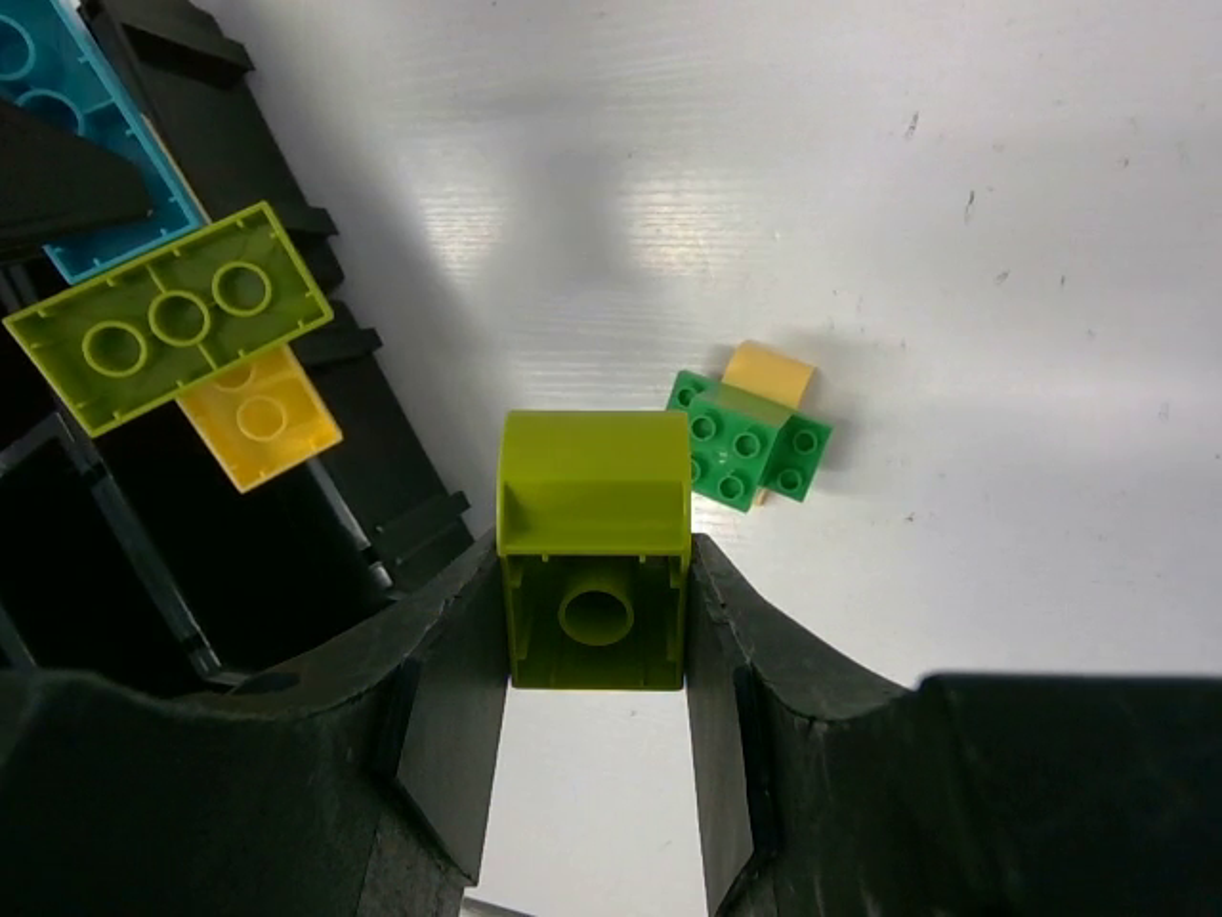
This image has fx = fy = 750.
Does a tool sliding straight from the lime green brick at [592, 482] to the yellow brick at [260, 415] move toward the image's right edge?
no

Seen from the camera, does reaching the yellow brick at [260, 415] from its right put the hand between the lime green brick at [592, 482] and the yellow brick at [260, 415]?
yes

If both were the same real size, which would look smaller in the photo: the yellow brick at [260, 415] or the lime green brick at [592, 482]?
the yellow brick

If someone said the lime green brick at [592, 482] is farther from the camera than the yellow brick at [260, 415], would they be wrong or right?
wrong

